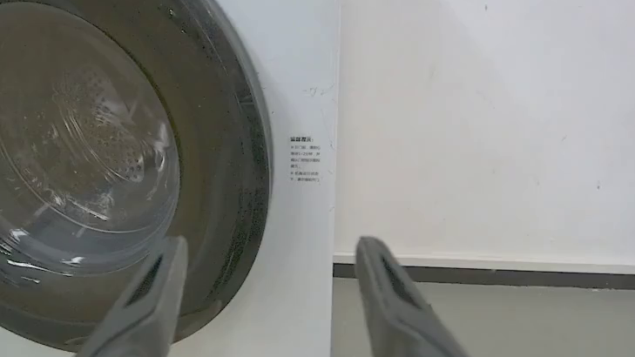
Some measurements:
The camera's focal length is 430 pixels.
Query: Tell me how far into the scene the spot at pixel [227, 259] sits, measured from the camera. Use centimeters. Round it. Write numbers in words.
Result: Forty-two centimetres
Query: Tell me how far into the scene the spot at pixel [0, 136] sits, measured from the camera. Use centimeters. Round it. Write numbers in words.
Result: Forty-seven centimetres
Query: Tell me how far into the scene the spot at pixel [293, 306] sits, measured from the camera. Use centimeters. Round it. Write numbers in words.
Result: Forty-nine centimetres
